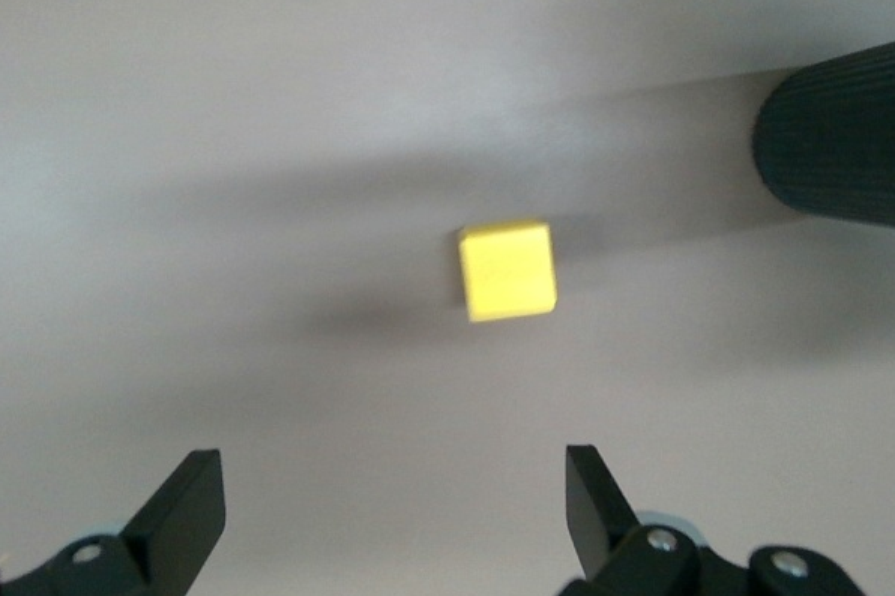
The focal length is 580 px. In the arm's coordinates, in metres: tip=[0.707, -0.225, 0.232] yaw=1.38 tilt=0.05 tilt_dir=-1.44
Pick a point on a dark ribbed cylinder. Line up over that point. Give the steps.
Dark ribbed cylinder: pixel (835, 131)
Where the gripper would land: (430, 288)
Gap right in the picture ≈ 0.212 m
Gap up in the picture ≈ 0.097 m
Picture right, in the arm's axes = (cos(yaw), sin(yaw)) = (cos(1.38), sin(1.38)) = (0.190, 0.982)
Picture up, in the arm's axes = (-sin(yaw), cos(yaw)) = (-0.982, 0.190)
Move = gap right × picture right + gap up × picture up = 0.212 × (0.190, 0.982) + 0.097 × (-0.982, 0.190) = (-0.055, 0.227) m
Goal = tip + move = (0.707, -0.225) + (-0.055, 0.227) = (0.652, 0.002) m
Length of the move = √((-0.055)² + 0.227²) = 0.234 m
Lined up before the move (within 0.02 m)? 0.234 ≥ 0.02, so no
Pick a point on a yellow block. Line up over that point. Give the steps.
Yellow block: pixel (506, 270)
Where the gripper would land: (430, 288)
Gap right in the picture ≈ 0.048 m
Gap up in the picture ≈ 0.019 m
Picture right, in the arm's axes = (cos(yaw), sin(yaw)) = (cos(1.38), sin(1.38)) = (0.190, 0.982)
Picture up, in the arm's axes = (-sin(yaw), cos(yaw)) = (-0.982, 0.190)
Move = gap right × picture right + gap up × picture up = 0.048 × (0.190, 0.982) + 0.019 × (-0.982, 0.190) = (-0.010, 0.051) m
Goal = tip + move = (0.707, -0.225) + (-0.010, 0.051) = (0.697, -0.174) m
Length of the move = √((-0.010)² + 0.051²) = 0.052 m
Lined up before the move (within 0.02 m)? 0.052 ≥ 0.02, so no
